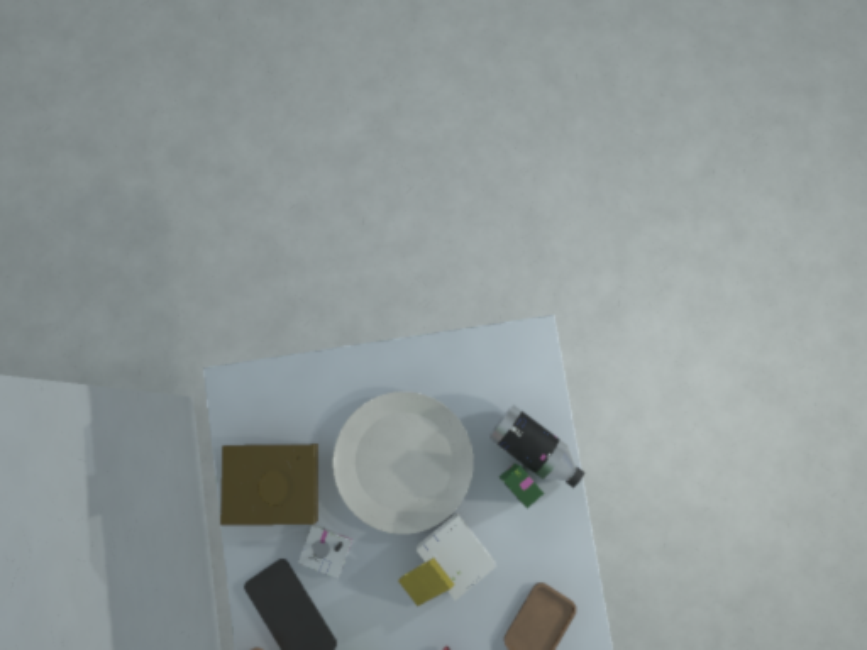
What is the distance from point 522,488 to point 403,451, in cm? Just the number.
20
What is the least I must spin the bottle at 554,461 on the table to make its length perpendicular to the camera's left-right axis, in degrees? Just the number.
51
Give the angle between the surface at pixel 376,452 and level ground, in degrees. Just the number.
0
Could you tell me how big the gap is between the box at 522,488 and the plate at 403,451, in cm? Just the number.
4
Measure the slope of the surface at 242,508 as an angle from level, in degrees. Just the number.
0
